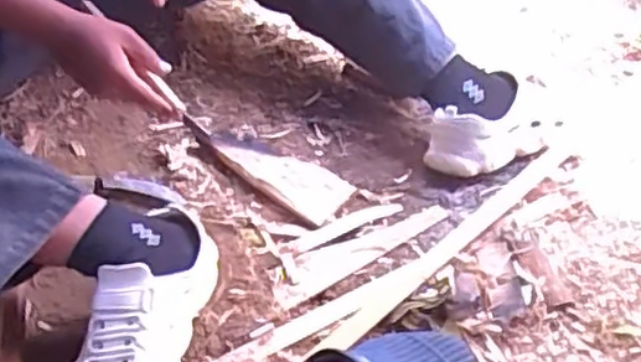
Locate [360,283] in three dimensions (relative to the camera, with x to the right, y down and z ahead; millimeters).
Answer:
(44, 114, 888)

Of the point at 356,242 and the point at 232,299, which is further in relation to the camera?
the point at 356,242

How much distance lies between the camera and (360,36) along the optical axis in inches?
43.73

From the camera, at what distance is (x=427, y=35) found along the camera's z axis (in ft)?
3.48

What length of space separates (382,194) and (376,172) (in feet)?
0.14

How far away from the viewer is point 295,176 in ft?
3.30

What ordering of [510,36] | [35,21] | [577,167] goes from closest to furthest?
[35,21], [577,167], [510,36]

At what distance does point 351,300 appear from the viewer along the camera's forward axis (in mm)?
868

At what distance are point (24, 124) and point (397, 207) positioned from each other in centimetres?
49.5

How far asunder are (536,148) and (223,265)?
46.8 cm

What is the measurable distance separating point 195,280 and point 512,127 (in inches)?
19.05

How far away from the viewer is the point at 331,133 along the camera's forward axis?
1.09 m

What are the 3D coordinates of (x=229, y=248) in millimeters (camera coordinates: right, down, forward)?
(-105, 78, 909)

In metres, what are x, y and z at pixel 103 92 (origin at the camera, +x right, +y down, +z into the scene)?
(-0.246, -0.100, 0.881)

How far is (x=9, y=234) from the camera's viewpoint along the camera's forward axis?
0.71m

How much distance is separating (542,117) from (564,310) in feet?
1.03

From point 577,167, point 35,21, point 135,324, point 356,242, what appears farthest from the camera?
point 577,167

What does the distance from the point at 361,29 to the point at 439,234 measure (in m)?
0.32

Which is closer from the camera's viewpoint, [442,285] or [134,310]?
[134,310]

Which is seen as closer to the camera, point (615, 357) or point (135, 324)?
point (135, 324)

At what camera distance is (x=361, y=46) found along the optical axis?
112.7 cm

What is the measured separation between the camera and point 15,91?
3.426ft

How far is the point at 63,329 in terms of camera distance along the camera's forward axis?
0.84 meters
